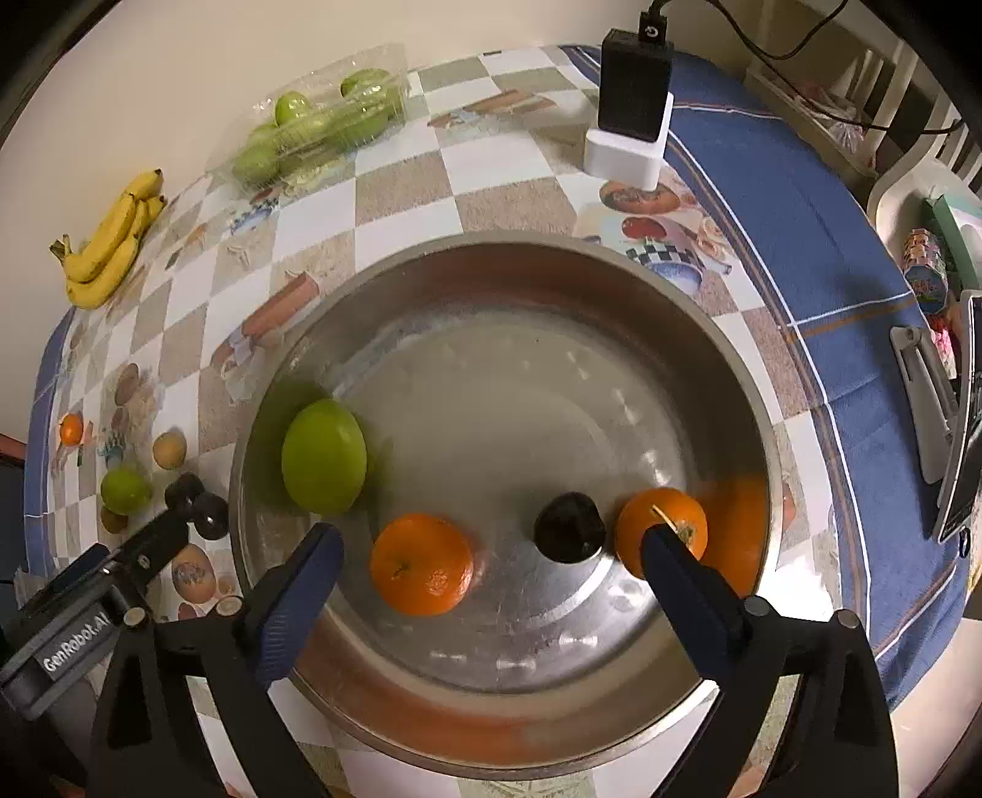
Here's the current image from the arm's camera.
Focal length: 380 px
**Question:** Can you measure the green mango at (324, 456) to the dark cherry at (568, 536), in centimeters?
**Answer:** 10.2

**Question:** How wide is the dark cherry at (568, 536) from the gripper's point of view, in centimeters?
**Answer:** 2.7

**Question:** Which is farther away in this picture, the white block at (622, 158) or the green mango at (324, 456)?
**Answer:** white block

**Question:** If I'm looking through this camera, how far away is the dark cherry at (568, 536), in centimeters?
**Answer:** 13.2

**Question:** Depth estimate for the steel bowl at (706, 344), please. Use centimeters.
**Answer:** 13.3

